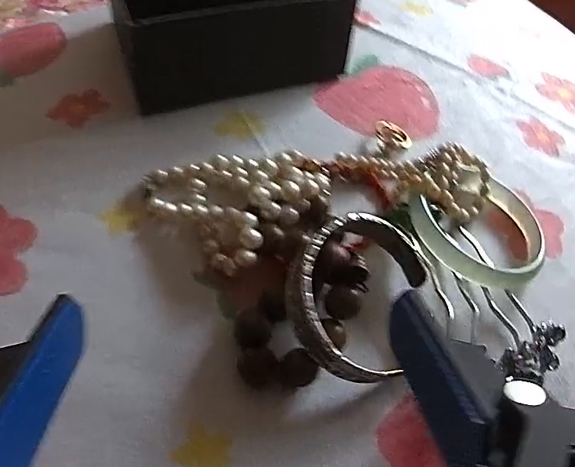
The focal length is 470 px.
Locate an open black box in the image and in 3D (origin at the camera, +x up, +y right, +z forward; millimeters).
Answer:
(232, 19), at (103, -26, 210)

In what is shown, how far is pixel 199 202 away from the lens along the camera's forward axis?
197 millimetres

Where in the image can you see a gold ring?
(394, 137)

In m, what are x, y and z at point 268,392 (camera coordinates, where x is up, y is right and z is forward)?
(-0.055, -0.006, 0.157)

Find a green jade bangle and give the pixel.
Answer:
(480, 241)

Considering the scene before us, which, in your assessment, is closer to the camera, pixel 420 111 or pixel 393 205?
pixel 393 205

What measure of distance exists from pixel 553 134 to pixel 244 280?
218 mm

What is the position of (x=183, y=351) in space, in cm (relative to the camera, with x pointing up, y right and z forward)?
(-4.3, -3.6, 16.3)

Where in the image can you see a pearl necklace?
[232,202]

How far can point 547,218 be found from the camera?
0.714ft

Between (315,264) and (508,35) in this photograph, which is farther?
(508,35)

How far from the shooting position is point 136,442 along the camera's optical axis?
14.0 centimetres

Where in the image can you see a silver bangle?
(319, 313)

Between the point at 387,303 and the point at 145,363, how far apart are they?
0.09 meters

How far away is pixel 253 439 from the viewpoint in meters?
0.15

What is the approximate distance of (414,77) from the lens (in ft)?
0.93

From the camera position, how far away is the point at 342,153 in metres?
0.22

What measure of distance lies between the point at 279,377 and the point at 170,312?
0.05m

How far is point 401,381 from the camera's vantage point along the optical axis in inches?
6.40

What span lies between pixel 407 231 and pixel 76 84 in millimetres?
204

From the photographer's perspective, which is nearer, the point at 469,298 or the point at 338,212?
the point at 469,298

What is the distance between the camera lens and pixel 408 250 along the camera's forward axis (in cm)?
18.3
